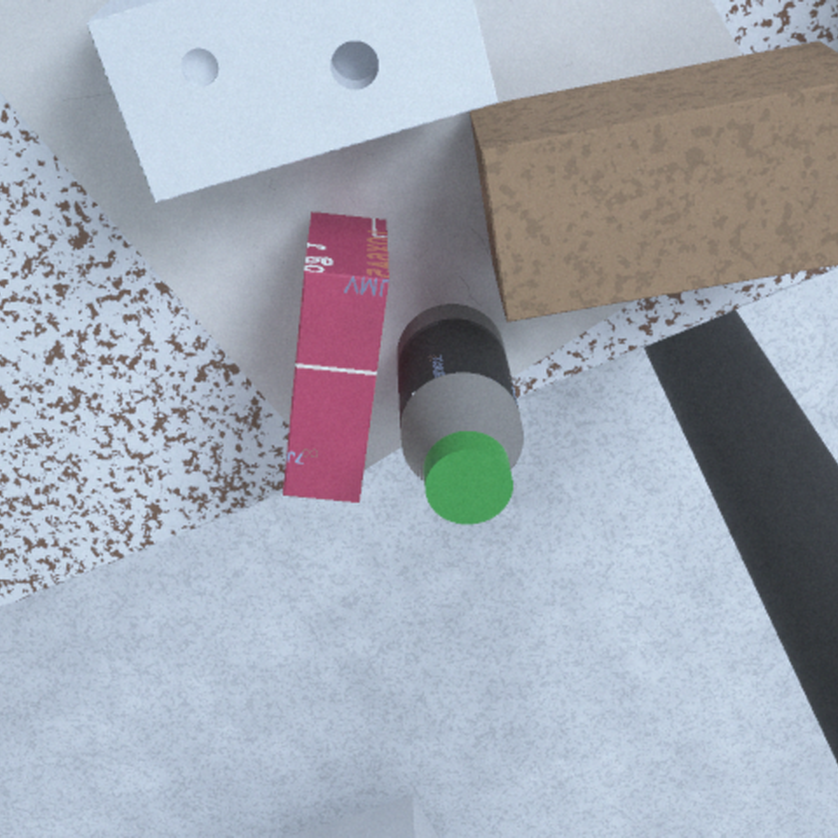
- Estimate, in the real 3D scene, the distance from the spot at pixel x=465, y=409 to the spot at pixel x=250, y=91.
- 13.0 cm
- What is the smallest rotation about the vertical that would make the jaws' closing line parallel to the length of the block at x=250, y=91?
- 17°
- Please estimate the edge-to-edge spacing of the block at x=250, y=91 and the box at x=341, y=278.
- 3.5 cm
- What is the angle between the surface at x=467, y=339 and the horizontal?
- 90°
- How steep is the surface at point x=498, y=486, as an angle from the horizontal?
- 0°
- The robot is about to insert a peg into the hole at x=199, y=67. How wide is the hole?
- 1.2 cm
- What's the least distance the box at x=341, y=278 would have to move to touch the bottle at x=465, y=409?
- 1.1 cm
